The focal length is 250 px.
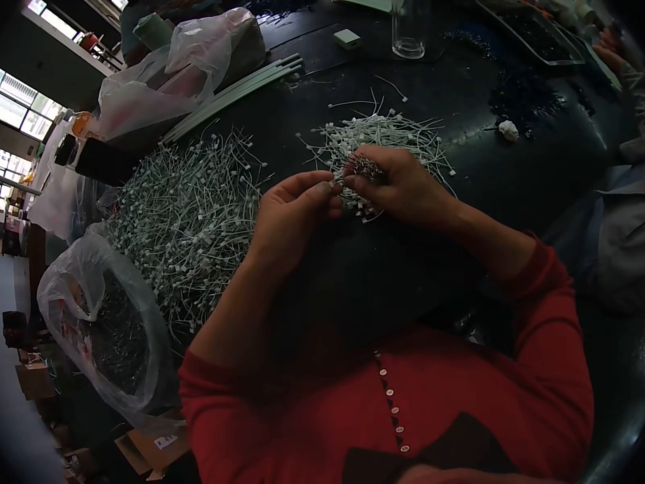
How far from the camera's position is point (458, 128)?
1.030 ft

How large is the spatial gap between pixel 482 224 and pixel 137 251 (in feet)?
1.728

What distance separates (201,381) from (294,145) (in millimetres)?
360

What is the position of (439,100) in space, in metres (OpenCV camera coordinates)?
(0.194, -0.234, 0.327)

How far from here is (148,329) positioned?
0.299 m

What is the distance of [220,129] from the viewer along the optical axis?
38.9cm

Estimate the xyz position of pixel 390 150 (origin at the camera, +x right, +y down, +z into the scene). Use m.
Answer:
(0.066, -0.089, 0.221)

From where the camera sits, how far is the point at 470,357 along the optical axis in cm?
24.4

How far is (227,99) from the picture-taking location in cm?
40.1

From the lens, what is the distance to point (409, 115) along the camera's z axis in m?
0.328

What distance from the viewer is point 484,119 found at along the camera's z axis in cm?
31.3

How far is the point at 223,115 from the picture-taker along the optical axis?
0.398m

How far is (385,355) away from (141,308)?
14.78 inches

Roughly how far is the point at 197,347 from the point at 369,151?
30.5cm

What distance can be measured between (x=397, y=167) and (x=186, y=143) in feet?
1.325

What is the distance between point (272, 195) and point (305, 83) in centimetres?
25.8

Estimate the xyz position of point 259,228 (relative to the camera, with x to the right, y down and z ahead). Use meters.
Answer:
(-0.067, -0.014, 0.256)

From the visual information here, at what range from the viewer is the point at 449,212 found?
0.219 meters
